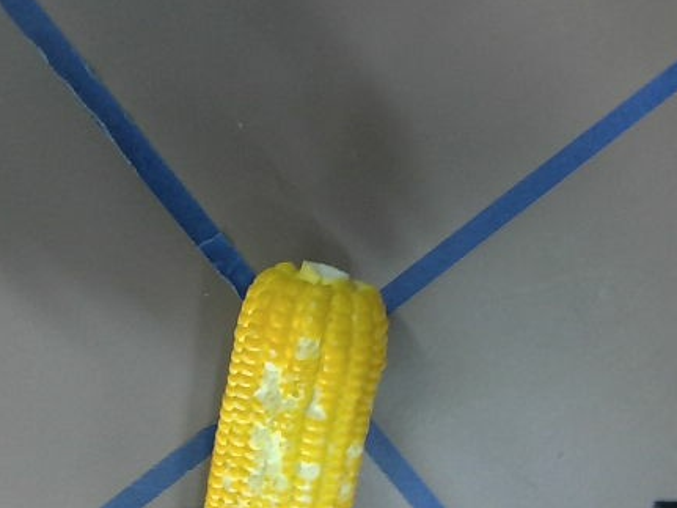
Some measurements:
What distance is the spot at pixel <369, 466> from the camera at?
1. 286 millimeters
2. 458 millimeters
1
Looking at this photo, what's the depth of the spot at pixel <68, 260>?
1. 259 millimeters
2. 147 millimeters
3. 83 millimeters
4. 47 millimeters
1
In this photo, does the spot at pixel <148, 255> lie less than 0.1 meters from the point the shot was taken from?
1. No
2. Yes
1
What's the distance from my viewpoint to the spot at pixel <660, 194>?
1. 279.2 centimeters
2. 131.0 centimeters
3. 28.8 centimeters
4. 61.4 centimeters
3
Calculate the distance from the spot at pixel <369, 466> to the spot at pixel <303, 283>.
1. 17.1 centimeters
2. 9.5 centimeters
2
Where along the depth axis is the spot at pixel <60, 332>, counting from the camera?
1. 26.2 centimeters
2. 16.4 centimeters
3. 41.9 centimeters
1
